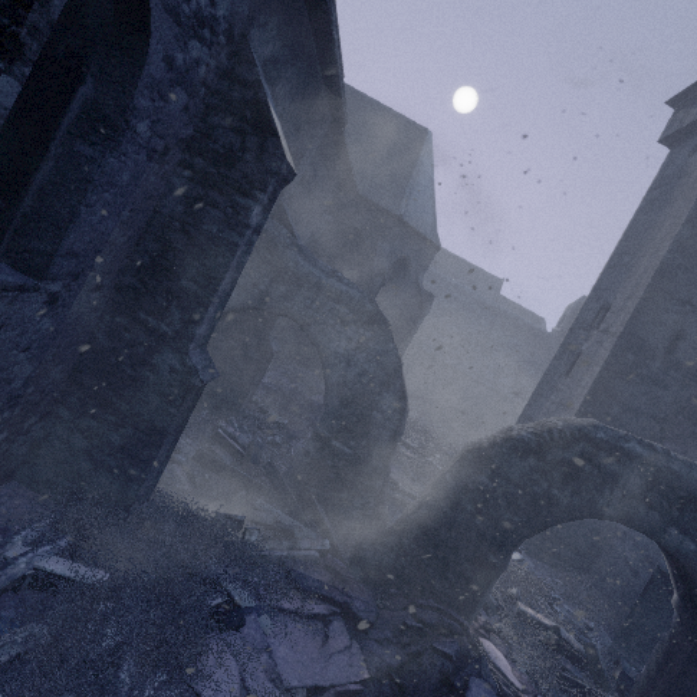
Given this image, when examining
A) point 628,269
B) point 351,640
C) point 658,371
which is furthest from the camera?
point 628,269

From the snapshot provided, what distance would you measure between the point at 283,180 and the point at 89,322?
286 centimetres

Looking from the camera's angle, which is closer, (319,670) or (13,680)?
(13,680)

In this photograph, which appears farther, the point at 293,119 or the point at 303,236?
the point at 303,236

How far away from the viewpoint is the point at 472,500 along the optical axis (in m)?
6.86

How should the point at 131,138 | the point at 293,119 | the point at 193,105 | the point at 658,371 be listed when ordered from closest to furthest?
the point at 131,138, the point at 193,105, the point at 293,119, the point at 658,371

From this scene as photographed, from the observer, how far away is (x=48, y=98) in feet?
12.5

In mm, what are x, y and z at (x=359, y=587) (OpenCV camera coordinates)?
(180, 3389, 6838)

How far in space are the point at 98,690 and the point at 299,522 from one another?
13.4 feet

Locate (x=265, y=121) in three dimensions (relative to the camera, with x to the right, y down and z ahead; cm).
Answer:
(-96, -264, 519)

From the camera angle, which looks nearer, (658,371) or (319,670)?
(319,670)

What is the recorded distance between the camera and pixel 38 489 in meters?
5.86

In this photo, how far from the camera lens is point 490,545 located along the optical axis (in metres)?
6.87

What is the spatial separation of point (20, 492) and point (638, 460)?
8.04 m

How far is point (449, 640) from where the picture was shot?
246 inches

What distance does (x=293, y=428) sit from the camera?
1169 centimetres

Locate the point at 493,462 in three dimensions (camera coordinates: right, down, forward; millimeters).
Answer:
(2134, 1638, 6779)

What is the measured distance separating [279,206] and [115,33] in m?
5.56

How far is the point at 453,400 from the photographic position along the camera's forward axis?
3292 centimetres

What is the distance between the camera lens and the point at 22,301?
4.29 metres

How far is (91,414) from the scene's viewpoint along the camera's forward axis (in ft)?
18.8

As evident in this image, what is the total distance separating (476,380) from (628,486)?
2649cm

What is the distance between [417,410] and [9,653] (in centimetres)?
2147
